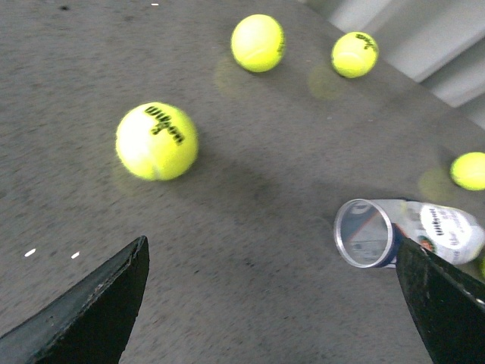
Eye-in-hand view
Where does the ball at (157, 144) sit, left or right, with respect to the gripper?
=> left
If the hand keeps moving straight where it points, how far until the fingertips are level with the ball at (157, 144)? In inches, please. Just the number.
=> 5.8
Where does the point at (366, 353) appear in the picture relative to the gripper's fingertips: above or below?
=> below
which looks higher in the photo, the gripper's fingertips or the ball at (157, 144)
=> the ball at (157, 144)
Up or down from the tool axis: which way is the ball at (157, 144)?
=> down
